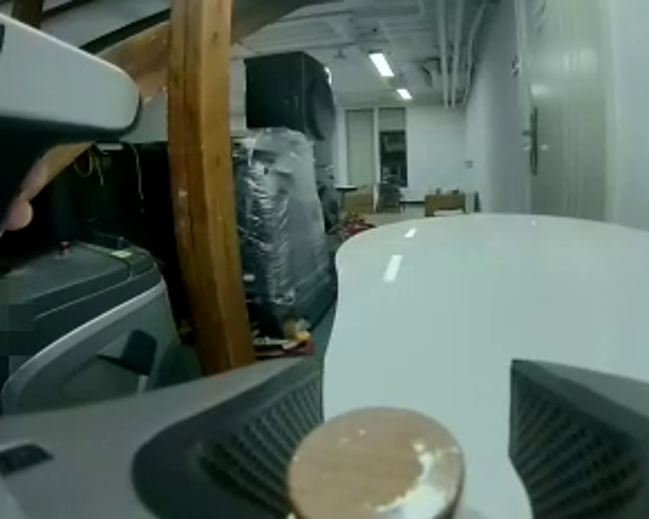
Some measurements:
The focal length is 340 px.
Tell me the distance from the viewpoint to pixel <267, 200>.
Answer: About 1346 millimetres
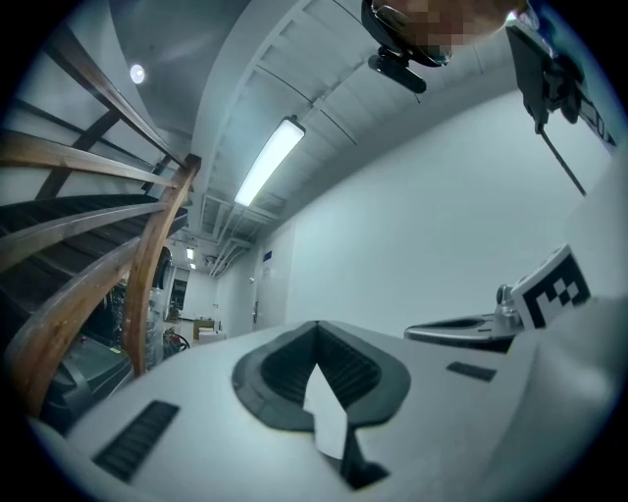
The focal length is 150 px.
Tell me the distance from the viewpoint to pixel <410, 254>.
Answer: About 648 millimetres
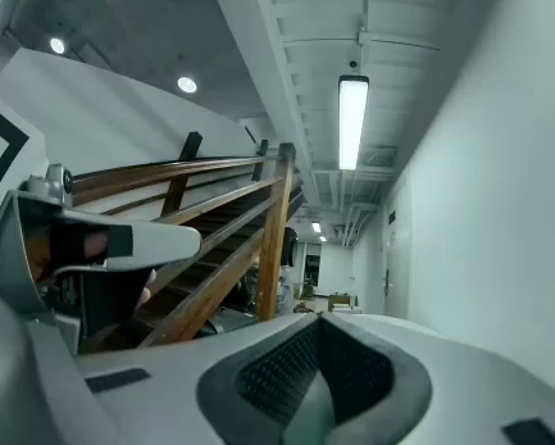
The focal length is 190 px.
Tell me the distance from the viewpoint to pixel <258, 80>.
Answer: About 1162 millimetres
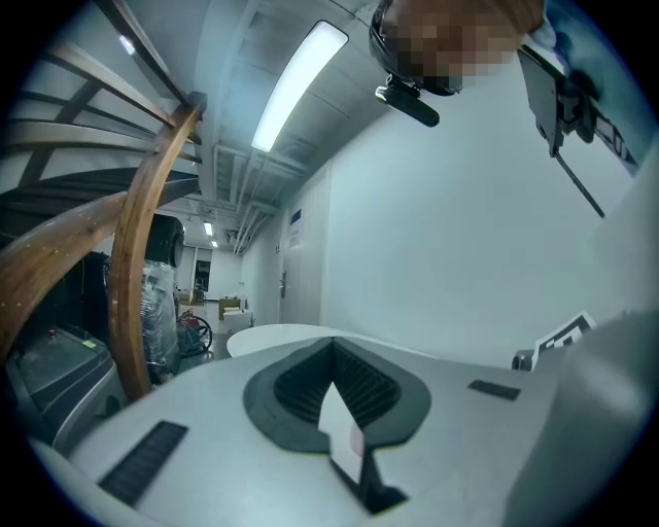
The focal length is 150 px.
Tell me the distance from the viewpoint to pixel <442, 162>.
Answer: About 488 millimetres
